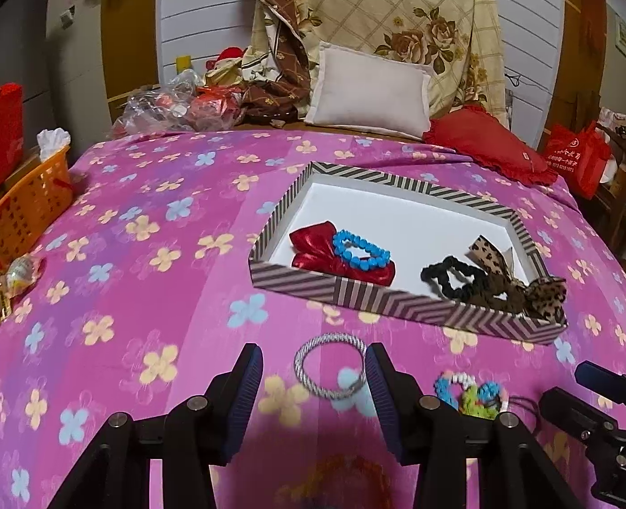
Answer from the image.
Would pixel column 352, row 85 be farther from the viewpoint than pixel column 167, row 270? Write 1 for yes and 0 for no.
1
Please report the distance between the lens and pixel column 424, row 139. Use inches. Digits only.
30.0
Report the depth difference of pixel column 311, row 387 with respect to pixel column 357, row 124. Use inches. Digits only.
-24.1
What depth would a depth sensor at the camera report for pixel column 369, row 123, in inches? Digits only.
31.0
